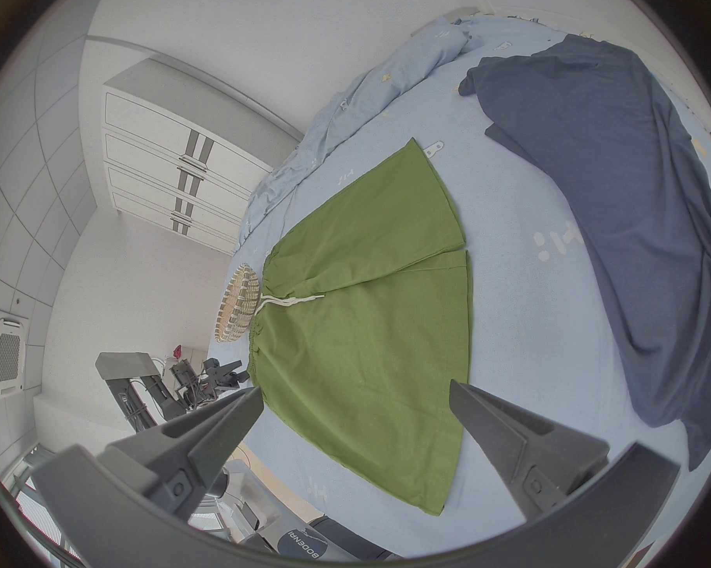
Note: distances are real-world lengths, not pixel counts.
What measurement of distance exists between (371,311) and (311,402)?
0.529 feet

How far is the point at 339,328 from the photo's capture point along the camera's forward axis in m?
0.291

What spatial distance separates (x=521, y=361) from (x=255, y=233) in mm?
1155

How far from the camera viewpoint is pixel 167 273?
2.353 metres

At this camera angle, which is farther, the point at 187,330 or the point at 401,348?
the point at 187,330

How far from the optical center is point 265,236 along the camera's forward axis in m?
0.810

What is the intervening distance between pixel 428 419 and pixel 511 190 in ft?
0.855

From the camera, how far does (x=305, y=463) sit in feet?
0.814

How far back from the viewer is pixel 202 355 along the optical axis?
8.189 feet

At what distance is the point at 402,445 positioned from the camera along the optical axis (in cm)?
17.0

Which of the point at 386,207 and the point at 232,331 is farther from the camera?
the point at 232,331

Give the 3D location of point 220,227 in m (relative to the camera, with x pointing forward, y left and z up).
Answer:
(1.823, 1.409, 0.601)

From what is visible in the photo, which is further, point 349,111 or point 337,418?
point 349,111

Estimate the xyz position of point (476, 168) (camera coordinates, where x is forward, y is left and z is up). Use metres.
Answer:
(0.224, -0.162, 0.155)

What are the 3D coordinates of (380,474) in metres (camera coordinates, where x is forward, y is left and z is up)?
(0.167, -0.029, -0.207)

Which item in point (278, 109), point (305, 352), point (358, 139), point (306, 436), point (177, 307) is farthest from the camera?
point (177, 307)

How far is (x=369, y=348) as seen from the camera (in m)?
0.244

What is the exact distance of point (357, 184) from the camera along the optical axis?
0.404 meters

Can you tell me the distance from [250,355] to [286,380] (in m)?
0.212

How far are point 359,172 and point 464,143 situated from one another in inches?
9.65

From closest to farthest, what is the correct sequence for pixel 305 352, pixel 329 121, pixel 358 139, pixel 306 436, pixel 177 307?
pixel 306 436 → pixel 305 352 → pixel 358 139 → pixel 329 121 → pixel 177 307

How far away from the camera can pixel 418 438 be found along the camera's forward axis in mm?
163

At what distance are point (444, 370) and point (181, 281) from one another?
3664mm
